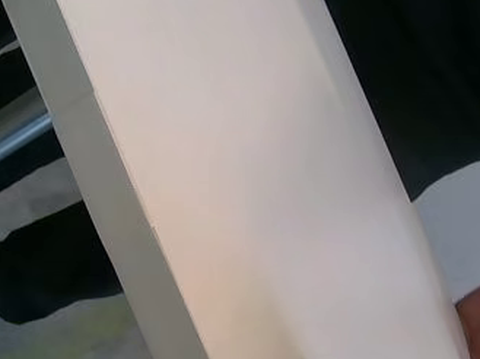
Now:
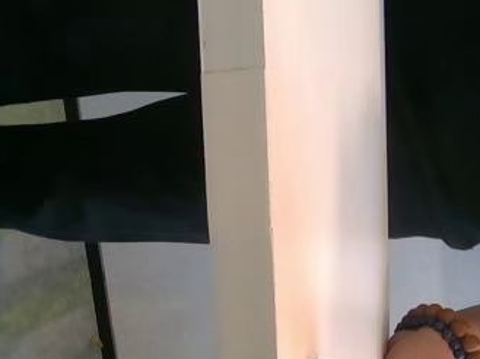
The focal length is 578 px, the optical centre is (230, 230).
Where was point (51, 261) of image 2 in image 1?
hidden
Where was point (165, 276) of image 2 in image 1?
hidden
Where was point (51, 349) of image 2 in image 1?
out of view
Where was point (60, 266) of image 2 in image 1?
hidden
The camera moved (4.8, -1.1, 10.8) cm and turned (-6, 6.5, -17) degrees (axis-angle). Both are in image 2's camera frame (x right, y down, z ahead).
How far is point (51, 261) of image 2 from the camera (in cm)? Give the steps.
Match in image 1: hidden, so can't triangulate
Depth ≈ 136.0 cm
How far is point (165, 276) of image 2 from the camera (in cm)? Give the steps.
Match in image 1: hidden, so can't triangulate
Depth ≈ 145.1 cm
